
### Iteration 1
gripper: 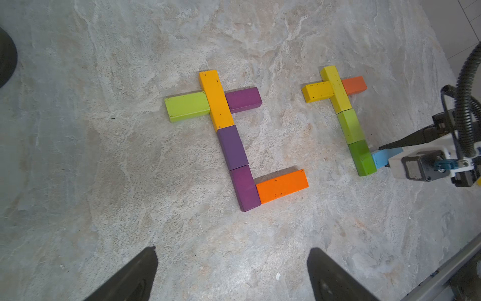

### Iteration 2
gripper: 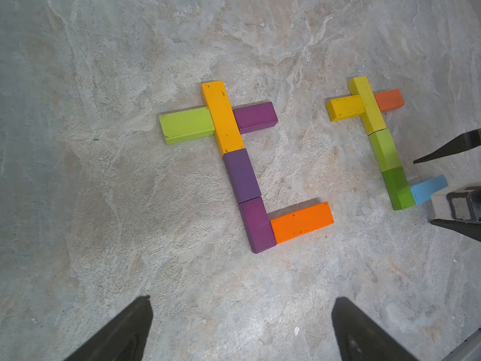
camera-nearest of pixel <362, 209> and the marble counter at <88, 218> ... the marble counter at <88, 218>
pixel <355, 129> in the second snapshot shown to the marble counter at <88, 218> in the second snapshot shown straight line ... 37.4 cm
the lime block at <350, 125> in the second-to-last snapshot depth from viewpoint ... 31.5 cm
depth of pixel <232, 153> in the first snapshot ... 24.4 cm
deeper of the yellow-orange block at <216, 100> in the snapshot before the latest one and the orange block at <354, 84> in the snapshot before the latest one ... the orange block
